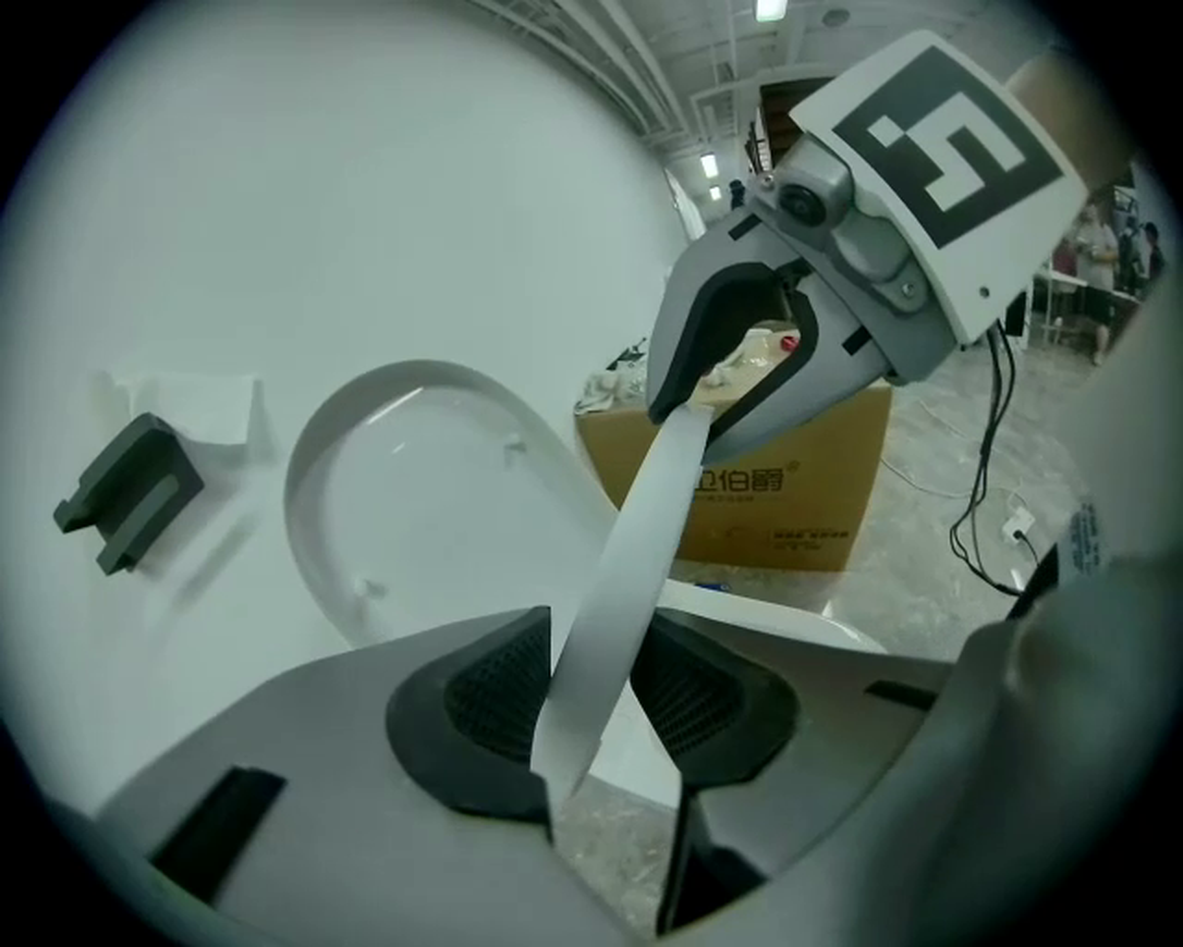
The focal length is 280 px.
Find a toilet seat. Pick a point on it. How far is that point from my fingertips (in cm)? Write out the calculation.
Where the fingertips would meet: pixel (612, 598), depth ≈ 11.0 cm
Toilet seat: pixel (620, 576), depth ≈ 9.4 cm
Ahead = object depth - fingertip depth = 9.4 - 11.0 = -1.6 cm
Right of the fingertips ≈ 0.1 cm
Down from the fingertips ≈ -1.6 cm
Straight-line distance = √(ahead² + right² + down²) = √((-1.6)² + 0.1² + (-1.6)²) = 2.3 cm
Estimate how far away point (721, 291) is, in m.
0.111
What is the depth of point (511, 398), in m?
0.369
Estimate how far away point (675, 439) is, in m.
0.118
